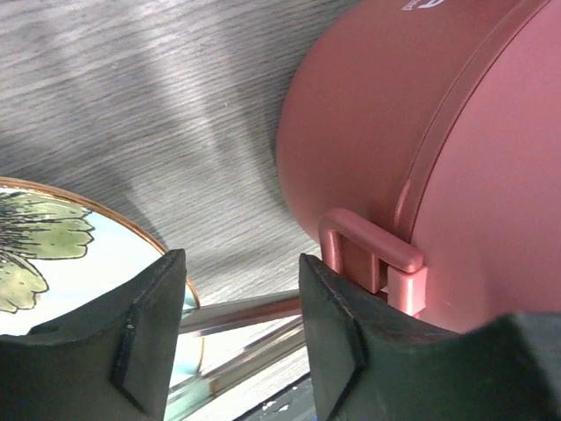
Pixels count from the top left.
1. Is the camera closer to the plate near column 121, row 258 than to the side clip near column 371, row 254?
no
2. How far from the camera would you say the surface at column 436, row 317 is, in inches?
around 4.6 in
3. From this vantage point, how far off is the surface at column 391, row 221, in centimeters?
around 11.8 cm
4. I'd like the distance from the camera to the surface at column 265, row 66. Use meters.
around 0.179 m
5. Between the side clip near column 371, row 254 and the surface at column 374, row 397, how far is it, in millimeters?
around 60 mm
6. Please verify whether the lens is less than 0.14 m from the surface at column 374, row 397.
yes
